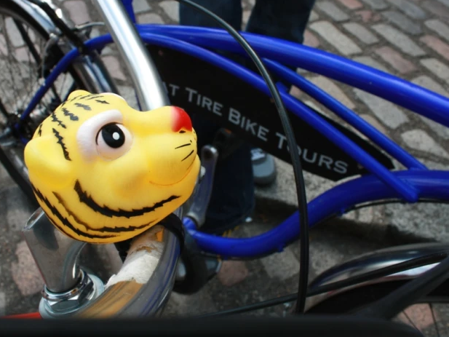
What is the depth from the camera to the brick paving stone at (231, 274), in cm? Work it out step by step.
Edges: (217, 273), (249, 273)
Actual span across the view ~ 11.9 cm
Span in pixels = 249 - 217 = 32 px
Focal length ~ 420 px
Depth = focal length * actual span / span in pixels = 420 * 11.9 / 32 = 156.2 cm
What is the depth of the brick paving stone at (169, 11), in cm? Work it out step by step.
Edges: (172, 0), (172, 20)
Actual span across the view ~ 12.3 cm
Span in pixels = 20 - 0 = 20 px
Depth = focal length * actual span / span in pixels = 420 * 12.3 / 20 = 258.3 cm
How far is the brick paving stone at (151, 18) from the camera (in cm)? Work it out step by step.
Edges: (136, 18), (161, 18)
Actual span across the view ~ 14.9 cm
Span in pixels = 161 - 136 = 25 px
Depth = focal length * actual span / span in pixels = 420 * 14.9 / 25 = 250.3 cm
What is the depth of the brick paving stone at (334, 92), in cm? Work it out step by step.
Edges: (312, 76), (355, 106)
Actual span across the view ~ 26.9 cm
Span in pixels = sqrt((355 - 312)**2 + (106 - 76)**2) = 52 px
Depth = focal length * actual span / span in pixels = 420 * 26.9 / 52 = 217.3 cm
